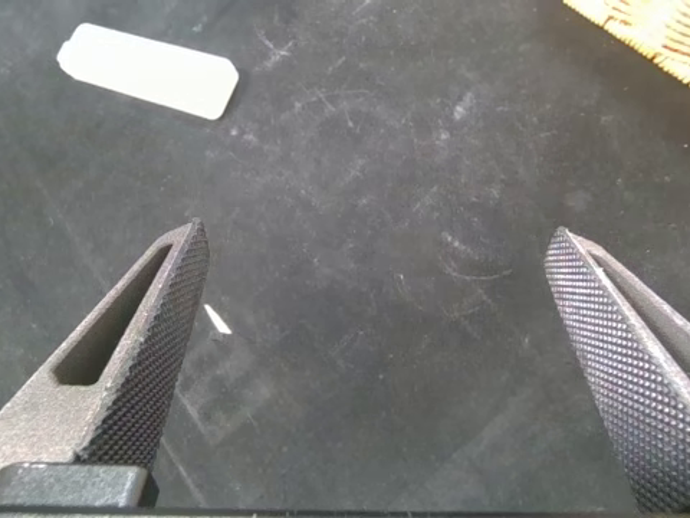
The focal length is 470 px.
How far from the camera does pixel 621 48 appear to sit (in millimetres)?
255

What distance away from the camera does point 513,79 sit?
262 millimetres

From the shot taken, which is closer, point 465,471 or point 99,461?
point 99,461

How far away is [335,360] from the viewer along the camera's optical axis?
24.5 cm

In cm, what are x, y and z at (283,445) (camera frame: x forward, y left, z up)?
(23.9, 3.2, -9.6)

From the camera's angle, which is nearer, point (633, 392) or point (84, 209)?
point (633, 392)

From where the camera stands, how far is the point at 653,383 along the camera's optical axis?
0.086 m

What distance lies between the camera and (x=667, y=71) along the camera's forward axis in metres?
0.247

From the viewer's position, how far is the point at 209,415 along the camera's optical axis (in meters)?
0.251

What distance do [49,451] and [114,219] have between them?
0.248m

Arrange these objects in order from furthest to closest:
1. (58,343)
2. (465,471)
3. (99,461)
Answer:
(58,343) → (465,471) → (99,461)

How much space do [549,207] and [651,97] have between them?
81 mm

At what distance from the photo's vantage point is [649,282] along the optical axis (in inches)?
8.92

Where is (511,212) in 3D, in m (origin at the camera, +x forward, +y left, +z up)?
(0.246, -0.087, 0.025)

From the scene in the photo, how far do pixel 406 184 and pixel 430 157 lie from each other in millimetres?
21

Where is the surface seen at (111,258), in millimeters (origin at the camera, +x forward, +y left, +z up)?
(284, 143, 0)

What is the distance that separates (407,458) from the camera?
0.744 feet

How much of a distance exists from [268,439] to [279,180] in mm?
144

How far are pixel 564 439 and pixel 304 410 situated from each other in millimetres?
126

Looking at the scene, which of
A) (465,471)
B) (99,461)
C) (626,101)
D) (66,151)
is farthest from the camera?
(66,151)

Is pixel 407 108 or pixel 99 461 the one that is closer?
pixel 99 461

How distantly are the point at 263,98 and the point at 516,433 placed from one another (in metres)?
0.235

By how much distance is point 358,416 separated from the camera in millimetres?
236
